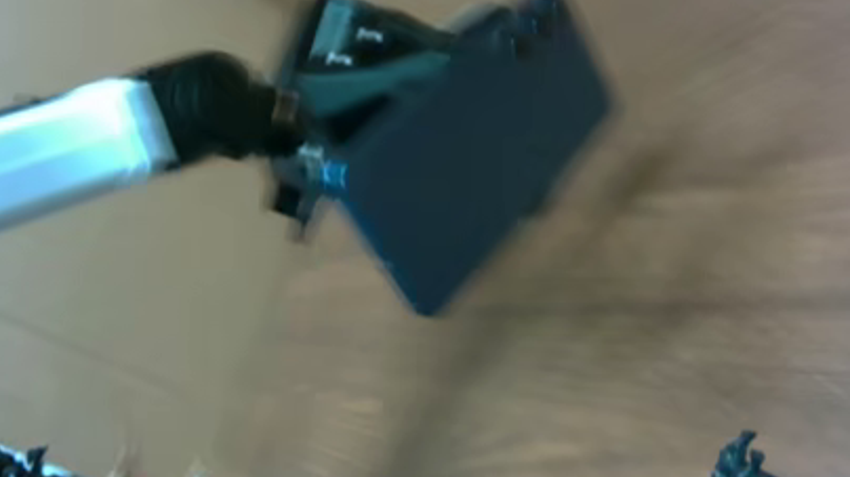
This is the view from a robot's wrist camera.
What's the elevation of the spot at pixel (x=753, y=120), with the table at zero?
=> 0.000 m.
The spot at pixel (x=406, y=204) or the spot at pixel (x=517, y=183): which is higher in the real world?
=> The spot at pixel (x=406, y=204).
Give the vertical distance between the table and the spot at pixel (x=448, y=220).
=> 0.170 m.
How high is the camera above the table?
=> 0.283 m.
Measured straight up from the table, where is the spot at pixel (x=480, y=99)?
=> 0.178 m.
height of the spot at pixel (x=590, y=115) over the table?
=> 0.118 m.
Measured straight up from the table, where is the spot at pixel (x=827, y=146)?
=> 0.000 m.
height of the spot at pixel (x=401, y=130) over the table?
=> 0.205 m.
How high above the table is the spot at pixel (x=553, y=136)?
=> 0.134 m.
